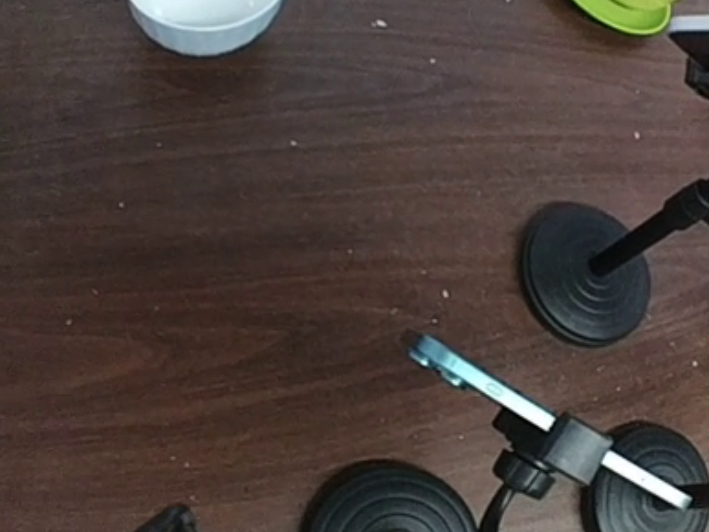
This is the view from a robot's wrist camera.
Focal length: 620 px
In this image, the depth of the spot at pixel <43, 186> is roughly 39cm.
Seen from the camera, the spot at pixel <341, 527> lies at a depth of 34cm.
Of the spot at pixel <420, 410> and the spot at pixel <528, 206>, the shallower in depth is the spot at pixel <420, 410>.
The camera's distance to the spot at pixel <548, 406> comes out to 41cm.
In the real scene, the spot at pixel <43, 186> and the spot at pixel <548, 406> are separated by 38cm, point to point.
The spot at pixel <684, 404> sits 43cm from the camera.
